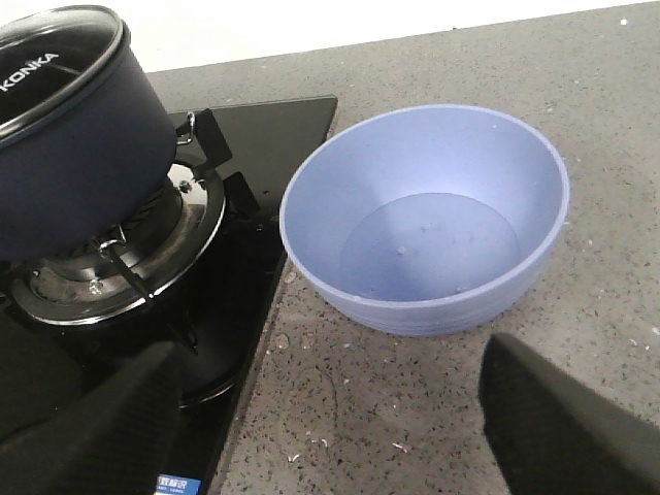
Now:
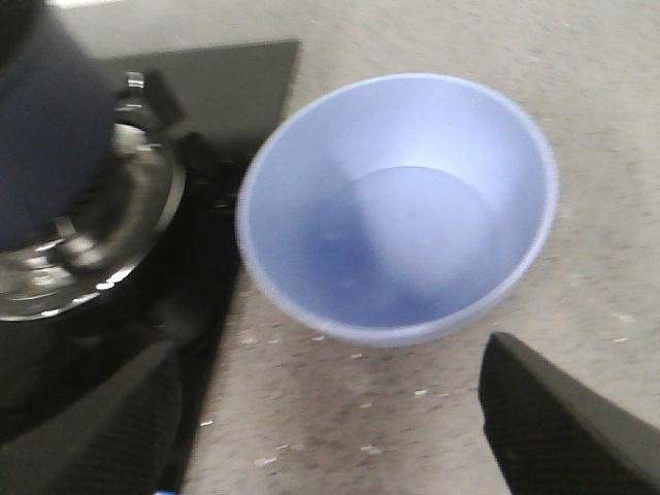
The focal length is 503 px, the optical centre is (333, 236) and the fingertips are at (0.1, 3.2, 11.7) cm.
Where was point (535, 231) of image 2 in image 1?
[551, 227]
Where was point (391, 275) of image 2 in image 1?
[416, 277]
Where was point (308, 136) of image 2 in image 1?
[341, 159]
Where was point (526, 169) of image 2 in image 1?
[542, 183]
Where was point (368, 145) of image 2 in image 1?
[396, 172]
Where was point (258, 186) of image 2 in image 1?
[295, 195]
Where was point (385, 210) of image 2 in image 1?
[412, 229]
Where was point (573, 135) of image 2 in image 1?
[590, 171]
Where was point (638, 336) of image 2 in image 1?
out of view
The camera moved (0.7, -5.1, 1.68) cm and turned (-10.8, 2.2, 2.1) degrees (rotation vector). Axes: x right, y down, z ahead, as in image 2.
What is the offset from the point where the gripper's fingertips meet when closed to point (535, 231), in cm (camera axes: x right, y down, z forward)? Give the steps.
Match in image 1: (551, 227)
Lens distortion: small
Corrected for the turn = (551, 227) rotated by (10.8, -2.2, -2.1) degrees = (531, 124)
Parallax in y = 124 − 231 = -107 px
Pixels from centre = 124 − 236 = -112 px
Depth = (focal length × move down − pixels from centre × move ahead) ÷ parallax = (503 × (-5.1) − (-112) × 1.68) ÷ (-107) = (-2565.3 − (-188.16)) ÷ (-107) = -2377.14 ÷ (-107) = 22.2 cm
Right of the camera = (x − centre x) × depth ÷ focal length = (535 − 333) × 22.2 ÷ 503 = 8.9 cm
Down from the camera = (y − centre y) × depth ÷ focal length = (231 − 236) × 22.2 ÷ 503 = -0.2 cm
Offset = (right, down, depth) − fingertips = (8.9, -0.2, 22.2) − (0.1, 3.2, 11.7) = (8.8, -3.4, 10.5) cm
Would closing now pinch that exact spot? no
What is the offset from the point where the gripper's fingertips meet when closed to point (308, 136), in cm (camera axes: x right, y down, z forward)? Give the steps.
Match in image 1: (341, 159)
Lens distortion: small
Corrected for the turn = (341, 159) rotated by (10.8, -2.2, -2.1) degrees = (317, 58)
Parallax in y = 58 − 136 = -78 px
Pixels from centre = 58 − 236 = -178 px
Depth = (focal length × move down − pixels from centre × move ahead) ÷ parallax = (503 × (-5.1) − (-178) × 1.68) ÷ (-78) = (-2565.3 − (-299.04)) ÷ (-78) = -2266.26 ÷ (-78) = 29.1 cm
Right of the camera = (x − centre x) × depth ÷ focal length = (308 − 333) × 29.1 ÷ 503 = -1.4 cm
Down from the camera = (y − centre y) × depth ÷ focal length = (136 − 236) × 29.1 ÷ 503 = -5.8 cm
Offset = (right, down, depth) − fingertips = (-1.4, -5.8, 29.1) − (0.1, 3.2, 11.7) = (-1.5, -9.0, 17.4) cm
Would closing now pinch that exact spot? no
